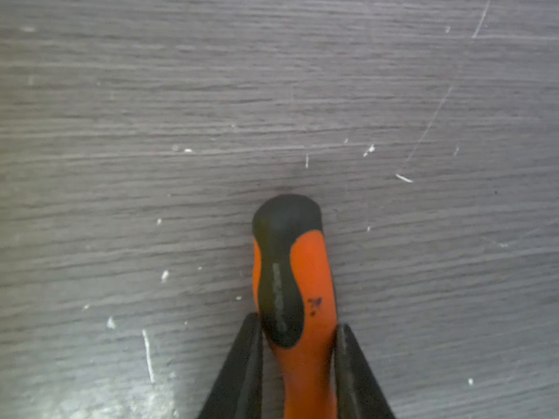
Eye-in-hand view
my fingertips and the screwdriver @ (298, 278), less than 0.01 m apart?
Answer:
No.
